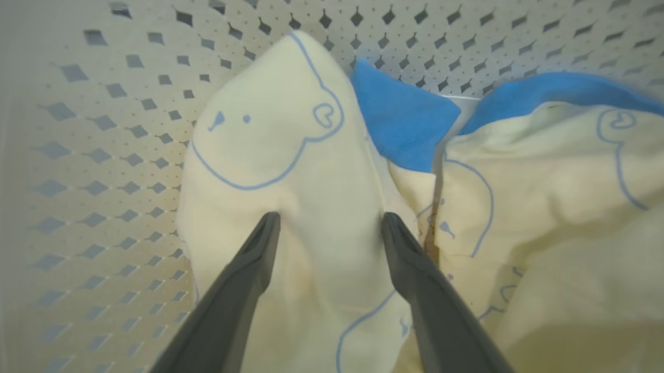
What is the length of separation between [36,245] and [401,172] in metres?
0.152

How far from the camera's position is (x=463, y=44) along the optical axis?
4.29 inches

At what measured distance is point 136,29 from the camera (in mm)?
88

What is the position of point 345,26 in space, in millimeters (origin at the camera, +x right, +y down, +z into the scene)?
(5, -64, 104)

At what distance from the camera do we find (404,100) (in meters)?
0.136

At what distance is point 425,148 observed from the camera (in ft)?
0.448

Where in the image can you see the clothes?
(288, 155)

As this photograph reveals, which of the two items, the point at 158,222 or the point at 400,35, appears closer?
the point at 400,35

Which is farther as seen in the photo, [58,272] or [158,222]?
[158,222]

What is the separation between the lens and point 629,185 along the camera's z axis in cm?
9.4

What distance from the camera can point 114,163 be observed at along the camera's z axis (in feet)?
0.371

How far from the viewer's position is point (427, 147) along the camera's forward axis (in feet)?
0.449

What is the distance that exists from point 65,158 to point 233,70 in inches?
2.81

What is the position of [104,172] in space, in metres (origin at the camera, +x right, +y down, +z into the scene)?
(-0.097, -0.006, 0.110)

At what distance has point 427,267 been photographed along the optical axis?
0.081 metres

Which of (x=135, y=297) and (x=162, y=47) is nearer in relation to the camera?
(x=162, y=47)

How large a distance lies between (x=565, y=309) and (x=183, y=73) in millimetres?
163

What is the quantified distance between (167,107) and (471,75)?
0.143 m
